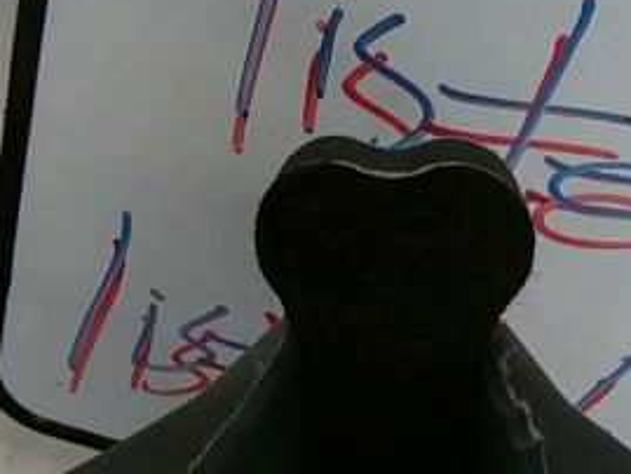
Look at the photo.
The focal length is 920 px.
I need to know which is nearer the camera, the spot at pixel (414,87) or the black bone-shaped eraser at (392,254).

black bone-shaped eraser at (392,254)

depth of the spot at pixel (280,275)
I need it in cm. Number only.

13.0

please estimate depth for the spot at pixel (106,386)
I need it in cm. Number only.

26.2

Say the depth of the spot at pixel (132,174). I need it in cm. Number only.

22.5

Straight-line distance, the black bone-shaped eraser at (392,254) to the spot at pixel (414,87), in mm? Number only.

83

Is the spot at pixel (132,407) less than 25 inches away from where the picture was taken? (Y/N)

Y

